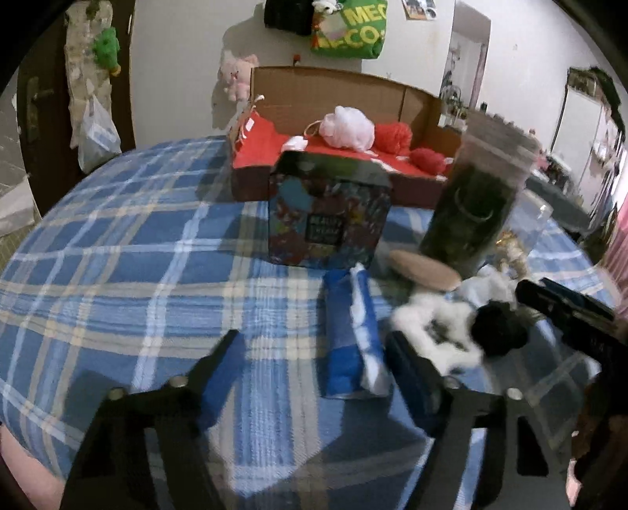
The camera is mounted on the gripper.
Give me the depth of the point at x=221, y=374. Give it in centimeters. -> Its depth is about 8.1 centimeters.
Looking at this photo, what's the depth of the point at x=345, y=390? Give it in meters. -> Somewhere near 0.099 meters.
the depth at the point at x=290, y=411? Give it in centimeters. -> Roughly 9.5 centimeters.
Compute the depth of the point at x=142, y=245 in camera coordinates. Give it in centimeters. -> Around 15.8 centimeters.
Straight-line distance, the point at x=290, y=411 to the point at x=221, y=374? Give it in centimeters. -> It comes to 3.7 centimeters.
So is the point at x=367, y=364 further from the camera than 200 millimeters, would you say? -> No.
